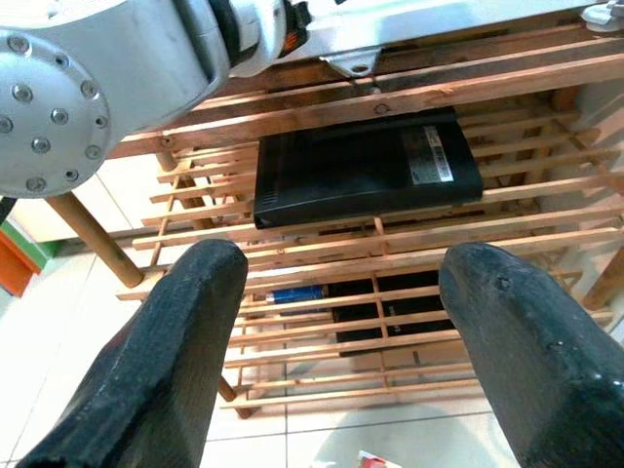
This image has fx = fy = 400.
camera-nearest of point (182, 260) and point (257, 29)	point (182, 260)
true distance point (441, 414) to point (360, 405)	15.7 centimeters
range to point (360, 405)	79.3 centimeters
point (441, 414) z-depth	75.5 centimeters
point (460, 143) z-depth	45.9 centimeters
